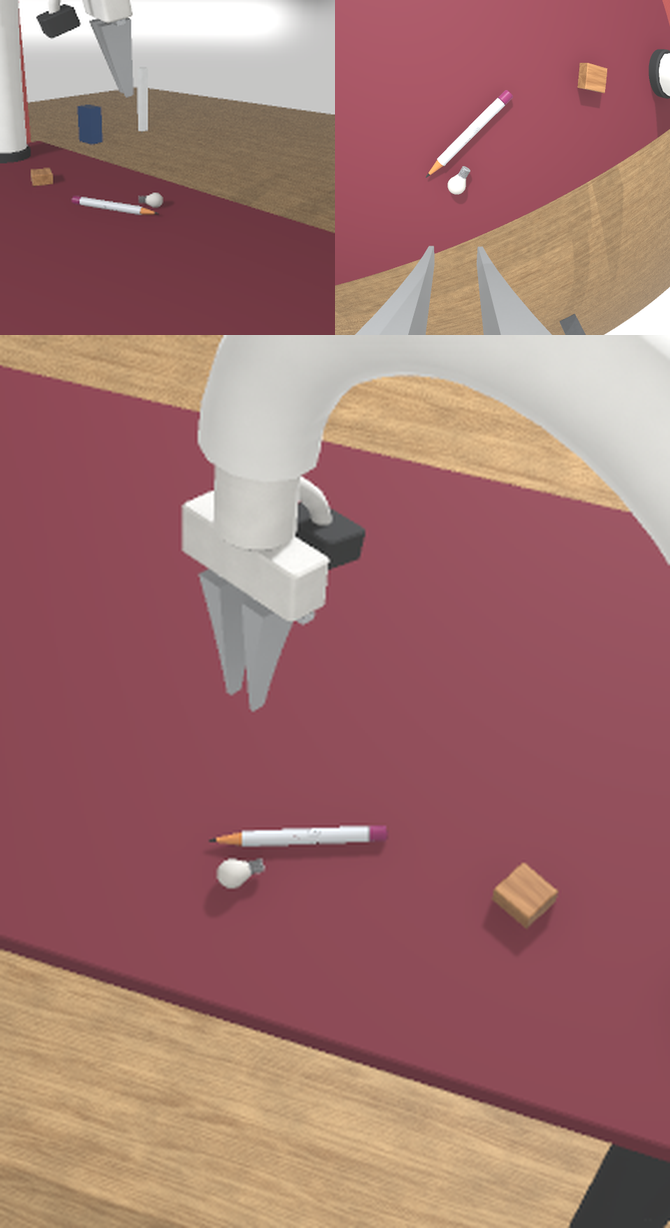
From where this photo was taken, how far away is the spot at pixel (610, 148) in mm? 354 mm
Straight-line distance, the marker at (471, 130) to the block at (592, 77) in mm? 178 mm
How far into the scene is the marker at (471, 130), counting from the camera in mm? 262 mm
What distance separates the block at (592, 77) from the camera in mm? 273 mm
Is the spot at pixel (659, 216) further back in the scene than the bulb at (458, 181)? Return a boolean. true
